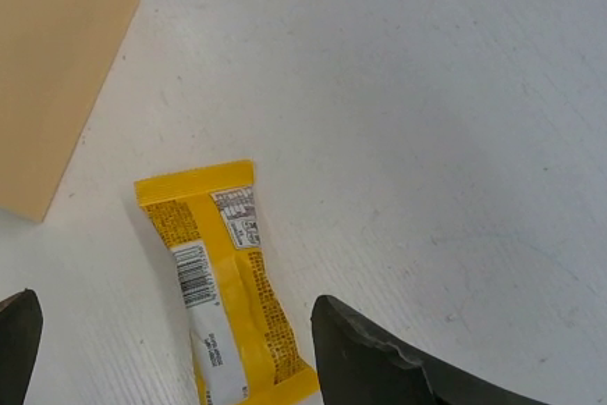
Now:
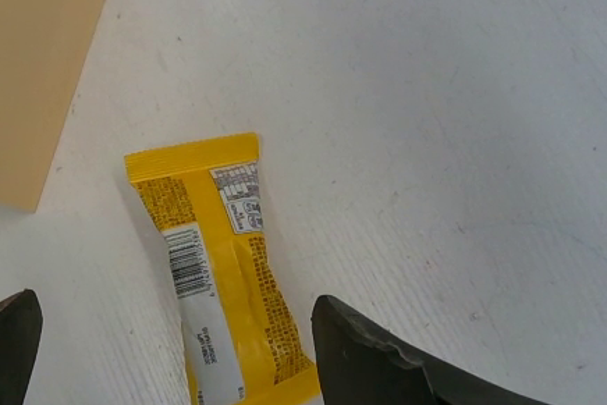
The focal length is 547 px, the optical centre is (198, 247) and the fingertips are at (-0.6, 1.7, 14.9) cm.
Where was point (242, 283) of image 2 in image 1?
[243, 293]
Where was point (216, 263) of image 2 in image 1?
[220, 276]
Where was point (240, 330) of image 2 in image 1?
[242, 335]
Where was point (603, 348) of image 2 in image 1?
[561, 343]
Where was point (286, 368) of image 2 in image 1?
[284, 369]
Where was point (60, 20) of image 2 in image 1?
[75, 62]
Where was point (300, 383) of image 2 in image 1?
[297, 383]
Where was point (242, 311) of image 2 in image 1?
[244, 318]
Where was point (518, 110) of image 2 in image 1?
[479, 137]
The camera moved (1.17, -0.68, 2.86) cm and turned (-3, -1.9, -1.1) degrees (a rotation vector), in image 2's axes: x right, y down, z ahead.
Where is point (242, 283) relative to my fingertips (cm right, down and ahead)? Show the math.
In image 1: (243, 293)
Lens distortion: small
Without the rotation = (243, 293) rotated by (3, 1.9, 1.1) degrees = (261, 265)
Parallax in x = 261 − 242 = 19 px
Pixels from centre = 261 − 198 = 63 px
Depth = (focal length × move right − pixels from centre × move ahead) ÷ parallax = (547 × 1.17 − 63 × 2.86) ÷ 19 = (639.99 − 180.18) ÷ 19 = 459.81 ÷ 19 = 24.2 cm
Right of the camera = (x − centre x) × depth ÷ focal length = (242 − 198) × 24.2 ÷ 547 = 1.9 cm
Down from the camera = (y − centre y) × depth ÷ focal length = (283 − 247) × 24.2 ÷ 547 = 1.6 cm
From the fingertips = (right, down, depth) − fingertips = (1.9, 1.6, 24.2) − (-0.6, 1.7, 14.9) = (2.5, -0.1, 9.3) cm
Is that point where the fingertips would close? no
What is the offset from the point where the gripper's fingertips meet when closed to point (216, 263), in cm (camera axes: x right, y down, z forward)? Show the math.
In image 1: (220, 276)
Lens distortion: small
Without the rotation = (220, 276) rotated by (3, 1.9, 1.1) degrees = (238, 248)
Parallax in x = 238 − 216 = 22 px
Pixels from centre = 238 − 198 = 40 px
Depth = (focal length × move right − pixels from centre × move ahead) ÷ parallax = (547 × 1.17 − 40 × 2.86) ÷ 22 = (639.99 − 114.4) ÷ 22 = 525.59 ÷ 22 = 23.9 cm
Right of the camera = (x − centre x) × depth ÷ focal length = (216 − 198) × 23.9 ÷ 547 = 0.8 cm
Down from the camera = (y − centre y) × depth ÷ focal length = (263 − 247) × 23.9 ÷ 547 = 0.7 cm
From the fingertips = (right, down, depth) − fingertips = (0.8, 0.7, 23.9) − (-0.6, 1.7, 14.9) = (1.4, -1.0, 9.0) cm
Is that point where the fingertips would close? no
